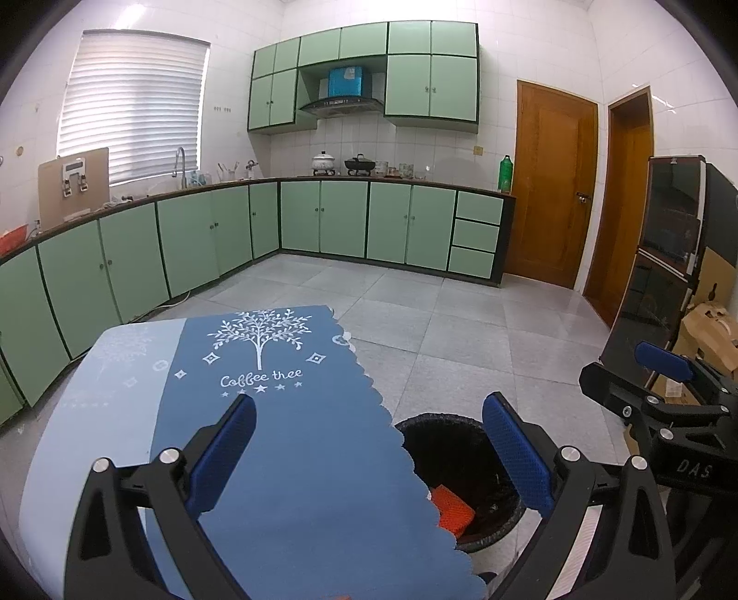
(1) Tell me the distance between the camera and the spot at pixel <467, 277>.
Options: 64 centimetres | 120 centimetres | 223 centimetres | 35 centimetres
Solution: 223 centimetres
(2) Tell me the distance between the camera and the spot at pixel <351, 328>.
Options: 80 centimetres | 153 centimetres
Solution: 153 centimetres
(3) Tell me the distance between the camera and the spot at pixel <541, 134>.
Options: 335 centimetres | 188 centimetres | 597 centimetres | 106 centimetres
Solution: 188 centimetres
